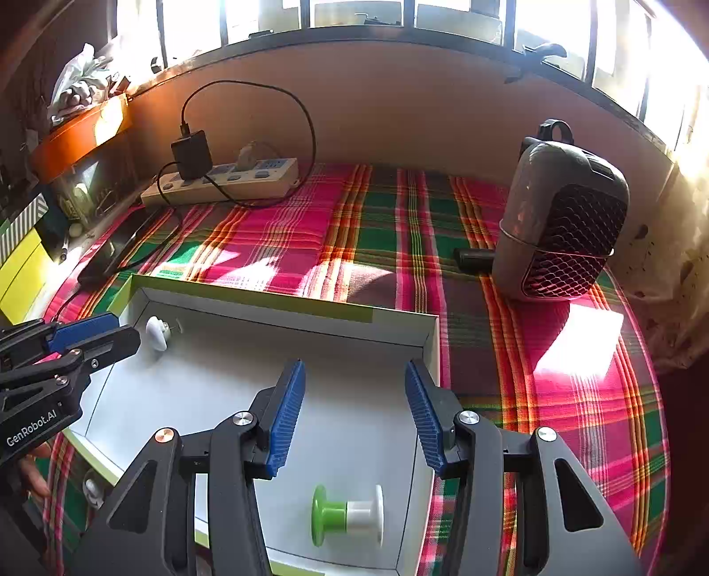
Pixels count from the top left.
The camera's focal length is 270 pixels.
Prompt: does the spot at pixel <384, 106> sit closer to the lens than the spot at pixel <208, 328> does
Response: no

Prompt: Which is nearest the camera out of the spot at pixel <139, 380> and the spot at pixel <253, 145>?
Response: spot at pixel <139, 380>

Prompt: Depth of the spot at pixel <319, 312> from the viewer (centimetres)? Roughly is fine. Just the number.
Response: 16

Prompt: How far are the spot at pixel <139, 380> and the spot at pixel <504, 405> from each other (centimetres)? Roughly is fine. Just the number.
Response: 26

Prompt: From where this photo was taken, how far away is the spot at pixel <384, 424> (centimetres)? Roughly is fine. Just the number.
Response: 14

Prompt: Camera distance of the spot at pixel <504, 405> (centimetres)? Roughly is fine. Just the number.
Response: 15

